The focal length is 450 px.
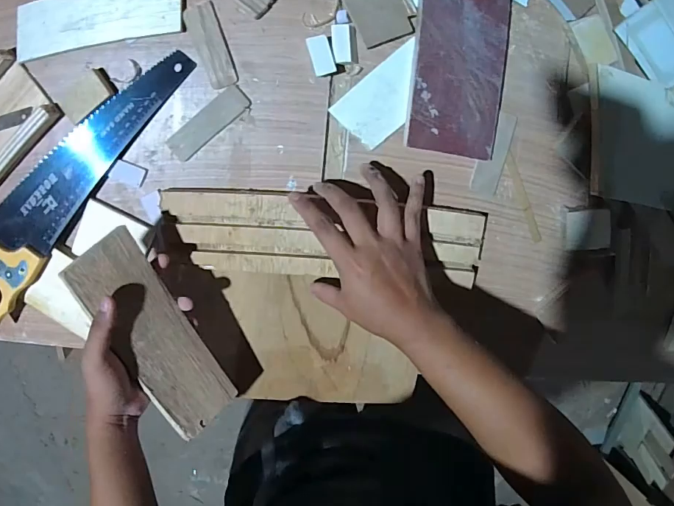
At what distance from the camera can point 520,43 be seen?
0.437 metres

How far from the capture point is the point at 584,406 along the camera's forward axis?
157.9 centimetres

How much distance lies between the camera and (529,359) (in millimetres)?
563

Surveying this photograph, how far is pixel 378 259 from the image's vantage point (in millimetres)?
411

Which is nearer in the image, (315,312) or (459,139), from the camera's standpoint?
(459,139)

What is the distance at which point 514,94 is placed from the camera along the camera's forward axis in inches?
17.97

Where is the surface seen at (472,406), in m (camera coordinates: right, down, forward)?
(0.122, 0.130, 0.369)

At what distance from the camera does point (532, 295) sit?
1.776 feet

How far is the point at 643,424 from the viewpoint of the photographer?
151.8cm

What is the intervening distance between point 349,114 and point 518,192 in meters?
0.210

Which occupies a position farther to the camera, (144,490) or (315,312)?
(315,312)

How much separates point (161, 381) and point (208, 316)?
0.113 m

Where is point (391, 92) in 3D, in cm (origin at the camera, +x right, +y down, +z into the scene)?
(5.8, -16.5, 44.4)

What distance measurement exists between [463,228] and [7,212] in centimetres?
52.1

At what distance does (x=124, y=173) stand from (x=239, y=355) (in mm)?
255

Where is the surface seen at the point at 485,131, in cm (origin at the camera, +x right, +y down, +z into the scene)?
(15.6, -13.0, 44.6)

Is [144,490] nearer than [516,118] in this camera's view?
Yes

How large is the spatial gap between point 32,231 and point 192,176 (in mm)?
202

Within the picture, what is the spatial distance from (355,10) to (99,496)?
53.4 cm

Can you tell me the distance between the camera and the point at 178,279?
1.612 ft

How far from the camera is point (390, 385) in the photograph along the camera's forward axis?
0.563m
